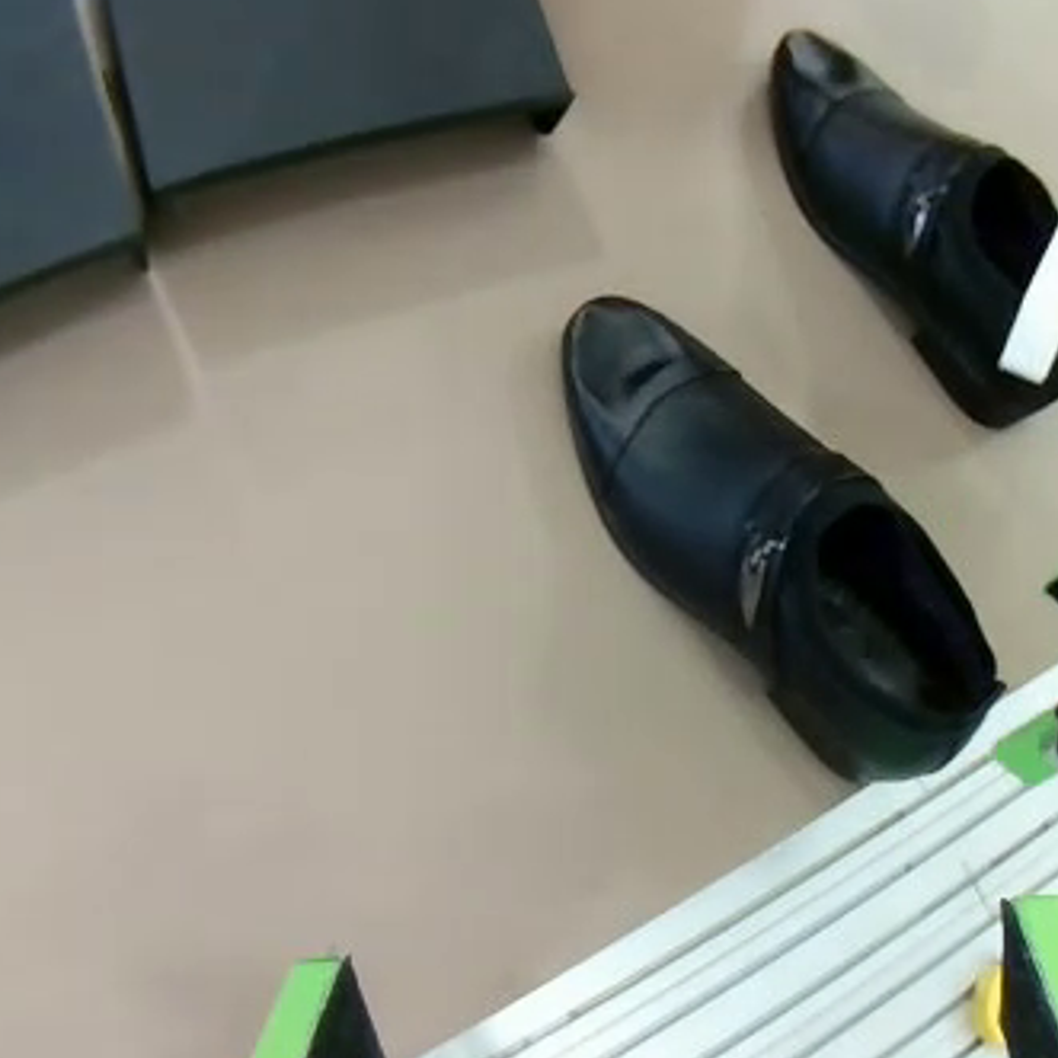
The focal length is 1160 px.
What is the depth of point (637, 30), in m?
0.641
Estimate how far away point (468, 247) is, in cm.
56.9
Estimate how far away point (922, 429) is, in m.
0.621
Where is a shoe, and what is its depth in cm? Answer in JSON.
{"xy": [752, 525], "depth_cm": 49.3}
